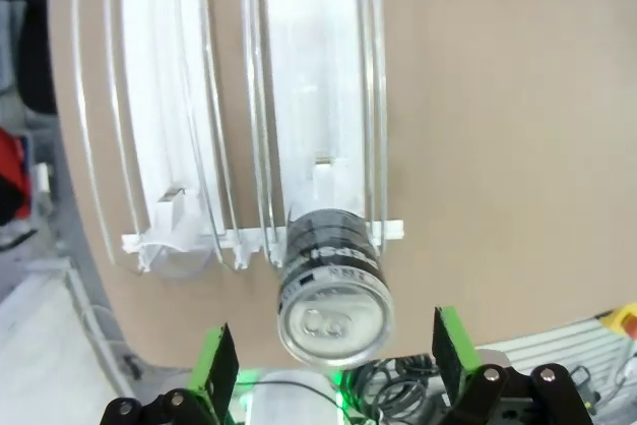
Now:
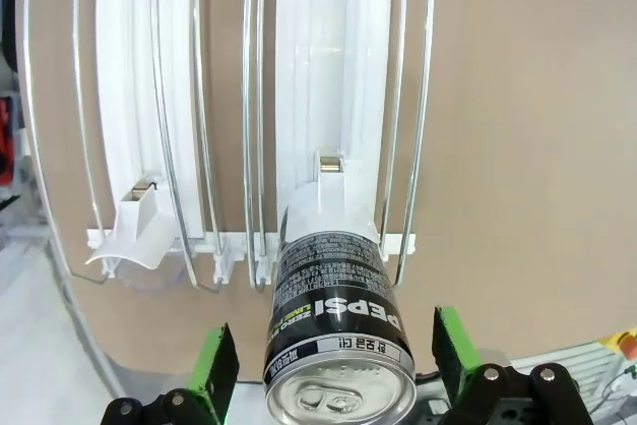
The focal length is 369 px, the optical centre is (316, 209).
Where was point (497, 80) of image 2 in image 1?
[456, 84]
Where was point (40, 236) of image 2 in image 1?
[58, 268]
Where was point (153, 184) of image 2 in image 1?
[182, 190]
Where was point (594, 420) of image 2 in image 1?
[611, 408]
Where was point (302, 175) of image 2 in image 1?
[301, 176]
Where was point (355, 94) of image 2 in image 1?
[338, 106]
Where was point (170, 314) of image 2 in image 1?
[196, 308]
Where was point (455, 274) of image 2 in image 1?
[441, 254]
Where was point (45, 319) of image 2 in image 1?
[67, 348]
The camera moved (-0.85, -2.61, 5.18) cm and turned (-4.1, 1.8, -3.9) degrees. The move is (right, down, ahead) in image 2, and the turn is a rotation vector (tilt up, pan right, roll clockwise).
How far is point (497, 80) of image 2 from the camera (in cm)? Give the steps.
In image 1: (456, 84)
Lens distortion: too large to triangulate
Depth by eye ~ 21.2 cm
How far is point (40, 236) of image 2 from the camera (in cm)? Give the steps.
In image 1: (58, 268)
Lens distortion: too large to triangulate
Depth by eye ~ 124.4 cm
